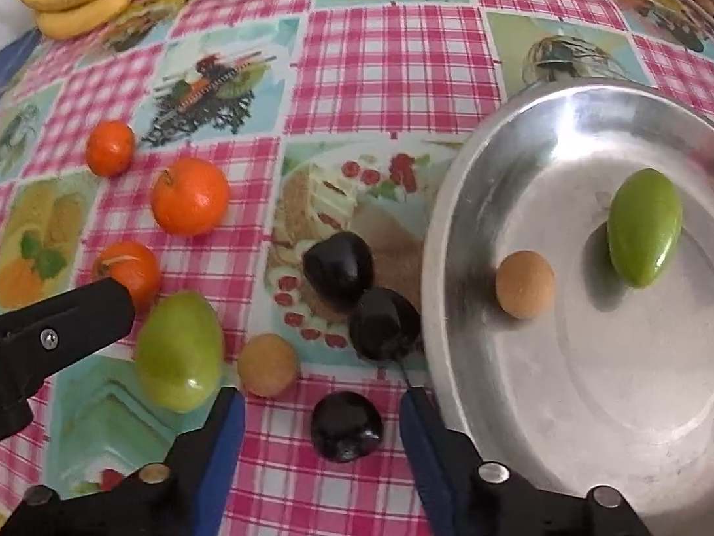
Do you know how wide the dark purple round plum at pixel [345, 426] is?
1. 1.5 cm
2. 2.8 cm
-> 2. 2.8 cm
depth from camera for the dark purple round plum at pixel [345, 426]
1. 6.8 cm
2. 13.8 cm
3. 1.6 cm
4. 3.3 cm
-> 2. 13.8 cm
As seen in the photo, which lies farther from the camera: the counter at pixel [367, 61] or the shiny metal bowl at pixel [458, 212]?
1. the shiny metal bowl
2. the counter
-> 2. the counter
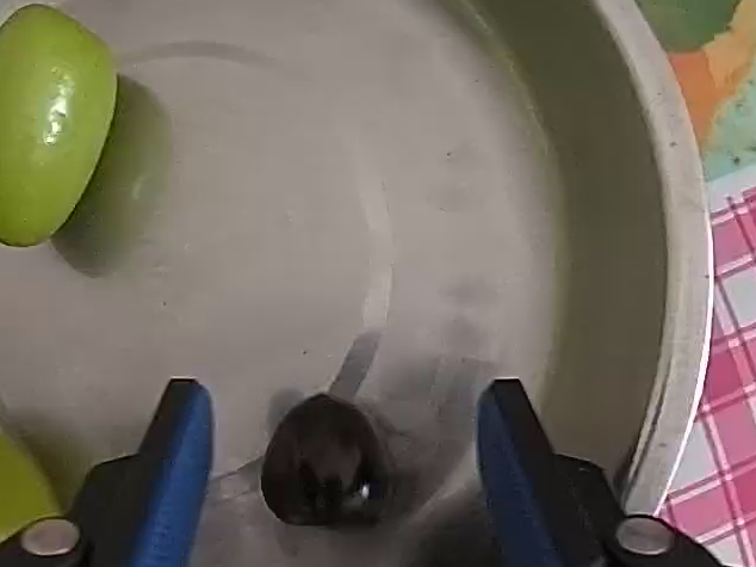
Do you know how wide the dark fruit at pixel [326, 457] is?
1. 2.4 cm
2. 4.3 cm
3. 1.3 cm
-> 1. 2.4 cm
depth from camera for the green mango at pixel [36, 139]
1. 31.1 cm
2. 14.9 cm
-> 2. 14.9 cm
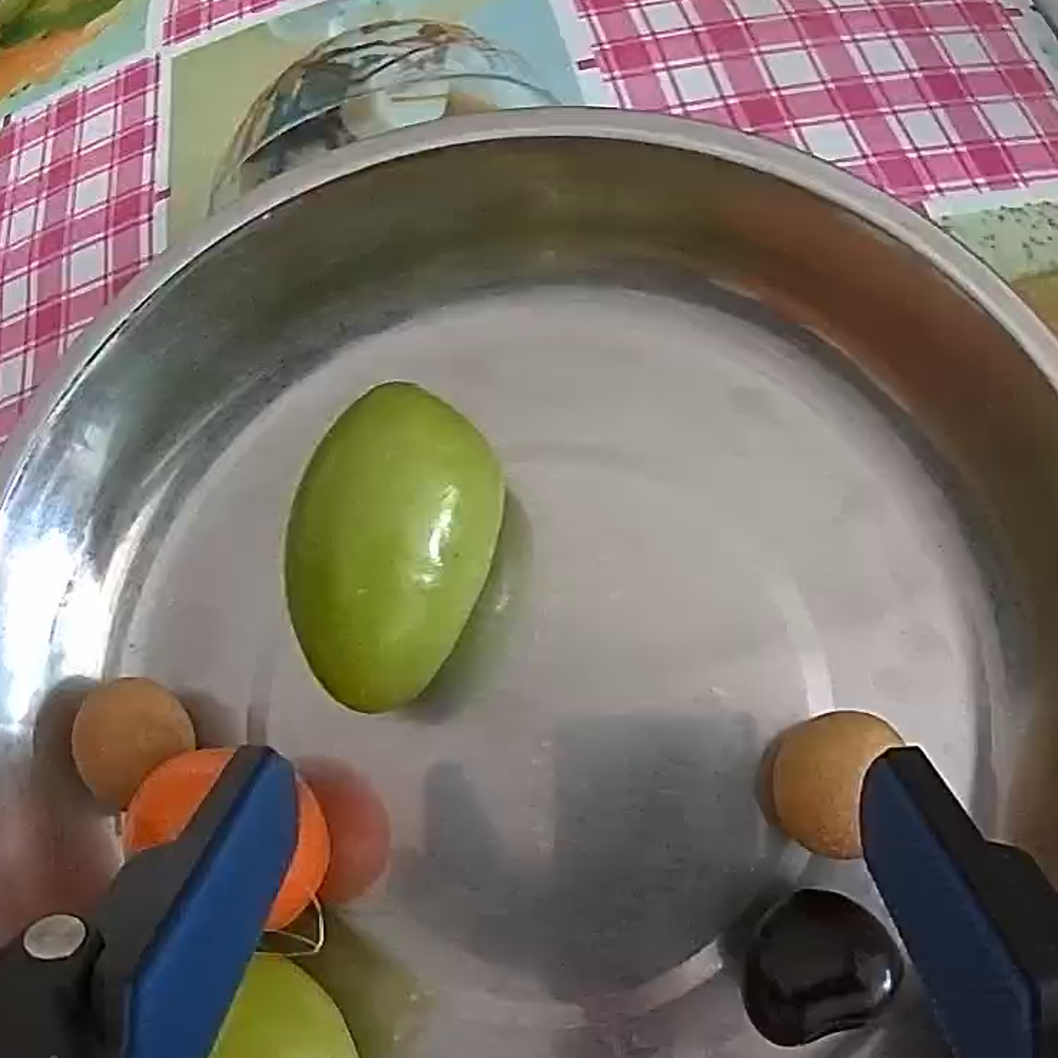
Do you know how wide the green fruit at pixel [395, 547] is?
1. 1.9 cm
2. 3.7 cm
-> 2. 3.7 cm
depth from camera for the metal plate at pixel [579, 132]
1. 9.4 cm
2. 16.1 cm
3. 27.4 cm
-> 2. 16.1 cm
